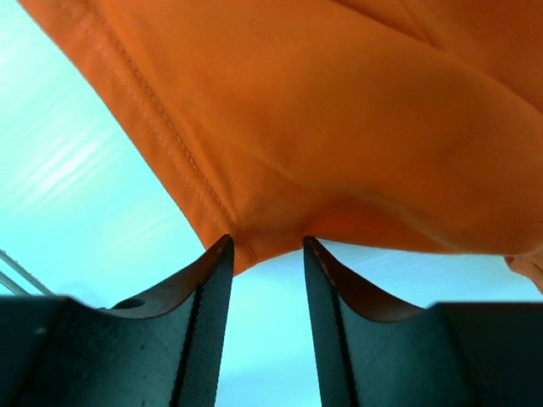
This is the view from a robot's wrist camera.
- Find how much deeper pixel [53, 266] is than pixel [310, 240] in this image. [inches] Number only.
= 2.1
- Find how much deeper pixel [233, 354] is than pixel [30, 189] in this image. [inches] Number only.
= 1.8
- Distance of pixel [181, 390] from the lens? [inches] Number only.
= 2.8
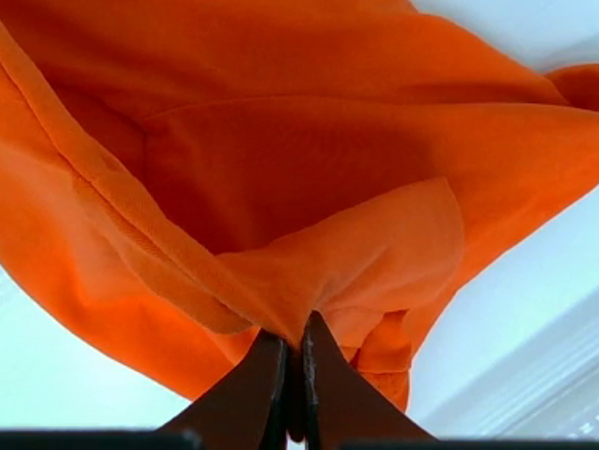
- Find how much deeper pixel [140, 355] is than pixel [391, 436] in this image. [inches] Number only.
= 7.6
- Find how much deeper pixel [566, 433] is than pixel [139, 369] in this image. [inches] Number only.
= 2.9
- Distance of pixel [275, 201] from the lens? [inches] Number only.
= 10.3
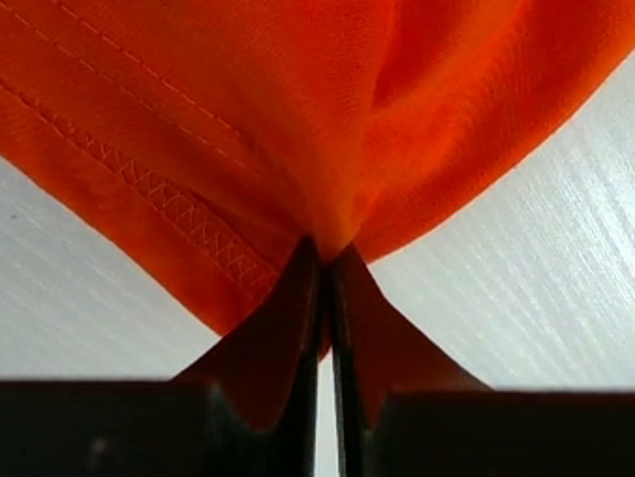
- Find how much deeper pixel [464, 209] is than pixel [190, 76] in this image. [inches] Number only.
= 1.2
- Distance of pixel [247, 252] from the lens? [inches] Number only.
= 5.7
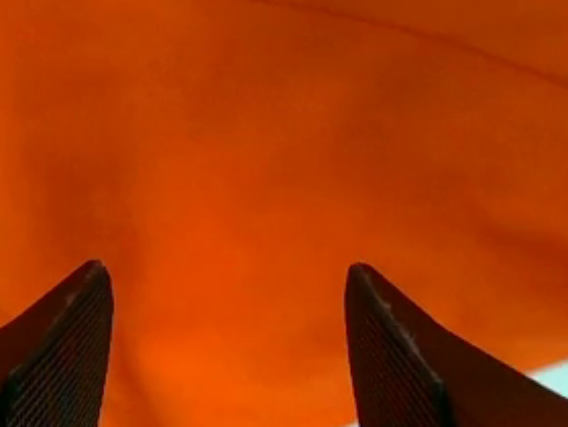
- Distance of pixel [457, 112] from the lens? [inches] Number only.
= 7.5
